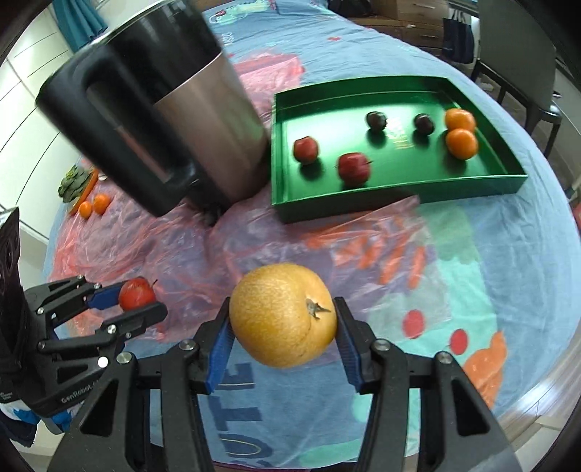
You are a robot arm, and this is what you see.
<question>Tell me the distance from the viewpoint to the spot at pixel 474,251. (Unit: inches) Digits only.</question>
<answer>6.0</answer>
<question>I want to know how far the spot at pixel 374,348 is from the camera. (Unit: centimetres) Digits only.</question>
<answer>7.2</answer>
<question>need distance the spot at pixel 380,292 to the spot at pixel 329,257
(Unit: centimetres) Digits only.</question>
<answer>5.1</answer>
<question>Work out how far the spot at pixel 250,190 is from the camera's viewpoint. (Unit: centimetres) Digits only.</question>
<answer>25.0</answer>
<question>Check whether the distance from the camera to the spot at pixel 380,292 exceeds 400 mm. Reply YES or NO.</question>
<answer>NO.</answer>
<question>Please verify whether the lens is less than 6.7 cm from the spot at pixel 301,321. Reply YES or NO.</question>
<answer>NO.</answer>
